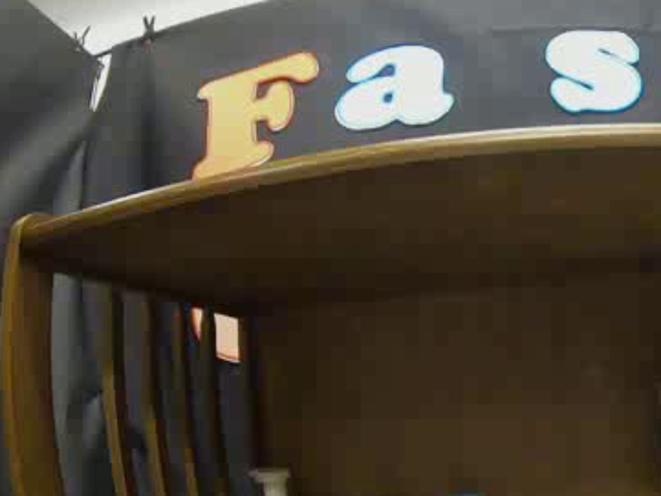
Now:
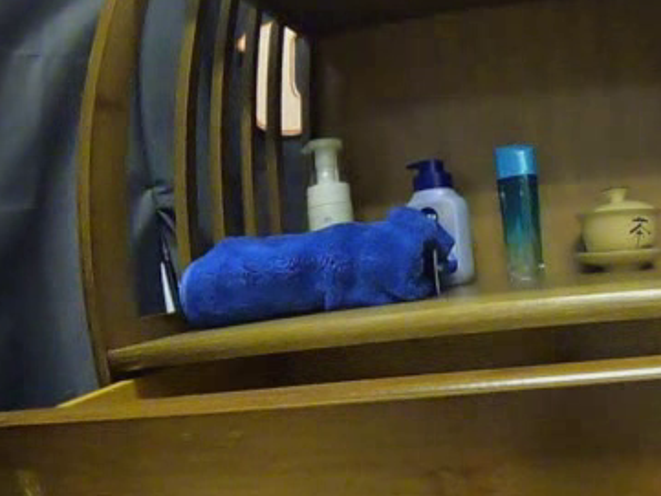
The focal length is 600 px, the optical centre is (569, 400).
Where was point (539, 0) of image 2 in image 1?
[488, 288]
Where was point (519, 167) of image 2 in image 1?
out of view
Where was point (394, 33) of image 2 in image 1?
[335, 320]
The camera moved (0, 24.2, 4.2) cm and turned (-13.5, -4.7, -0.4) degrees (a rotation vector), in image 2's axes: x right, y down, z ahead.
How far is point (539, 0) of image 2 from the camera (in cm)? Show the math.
Same point in image 1: (488, 288)
Lens distortion: too large to triangulate
Depth by eye ≈ 53.6 cm
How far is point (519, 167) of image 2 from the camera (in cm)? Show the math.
Same point in image 1: out of view, so can't triangulate
Depth by eye ≈ 52.1 cm
